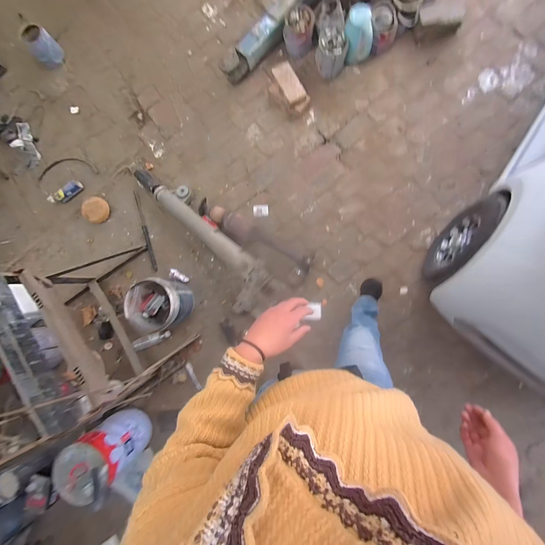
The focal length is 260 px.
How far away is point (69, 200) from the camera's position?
5.100ft

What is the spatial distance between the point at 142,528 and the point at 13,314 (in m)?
1.03

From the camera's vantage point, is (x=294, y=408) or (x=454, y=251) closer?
(x=294, y=408)

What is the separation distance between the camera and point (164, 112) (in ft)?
5.21

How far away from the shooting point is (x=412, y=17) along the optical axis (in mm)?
1331

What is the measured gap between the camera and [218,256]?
1.41m

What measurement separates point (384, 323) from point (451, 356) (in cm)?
37.0

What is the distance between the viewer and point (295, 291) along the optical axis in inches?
52.18

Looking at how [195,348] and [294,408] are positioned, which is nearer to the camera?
[294,408]

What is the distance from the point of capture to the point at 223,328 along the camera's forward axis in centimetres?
144.3

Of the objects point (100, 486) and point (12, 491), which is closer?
point (100, 486)

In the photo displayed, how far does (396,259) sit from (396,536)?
1389mm

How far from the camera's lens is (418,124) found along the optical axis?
140.2 centimetres

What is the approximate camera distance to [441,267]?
3.954 ft

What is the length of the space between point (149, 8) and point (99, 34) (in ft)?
1.16

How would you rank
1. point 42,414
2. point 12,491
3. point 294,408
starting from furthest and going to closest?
1. point 12,491
2. point 42,414
3. point 294,408

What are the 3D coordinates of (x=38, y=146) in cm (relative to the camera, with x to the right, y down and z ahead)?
(-151.5, -81.6, 167.8)

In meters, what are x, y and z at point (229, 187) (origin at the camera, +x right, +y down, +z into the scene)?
(-0.251, -0.490, 1.500)

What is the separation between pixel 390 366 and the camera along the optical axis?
1.41m

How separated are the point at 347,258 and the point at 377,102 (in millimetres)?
882

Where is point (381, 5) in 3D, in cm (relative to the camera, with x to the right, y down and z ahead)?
(53.4, -131.3, 127.6)

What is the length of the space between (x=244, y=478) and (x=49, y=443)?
91.6 centimetres

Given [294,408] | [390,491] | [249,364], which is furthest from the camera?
[249,364]
